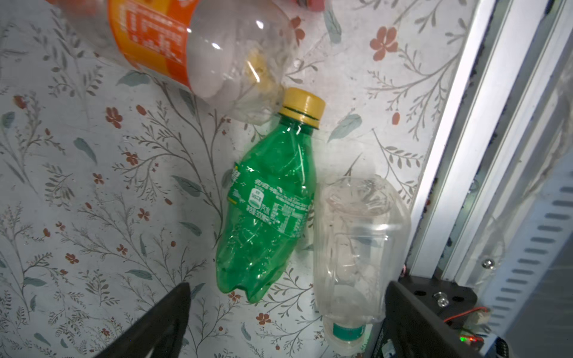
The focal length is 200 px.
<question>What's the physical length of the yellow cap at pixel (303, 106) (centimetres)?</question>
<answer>2.8 centimetres</answer>
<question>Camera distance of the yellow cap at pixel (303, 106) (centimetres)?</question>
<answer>13.0 centimetres</answer>
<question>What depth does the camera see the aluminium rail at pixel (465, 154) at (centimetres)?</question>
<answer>15.7 centimetres</answer>
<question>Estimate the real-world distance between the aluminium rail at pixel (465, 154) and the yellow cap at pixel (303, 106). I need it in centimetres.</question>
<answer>13.4 centimetres</answer>
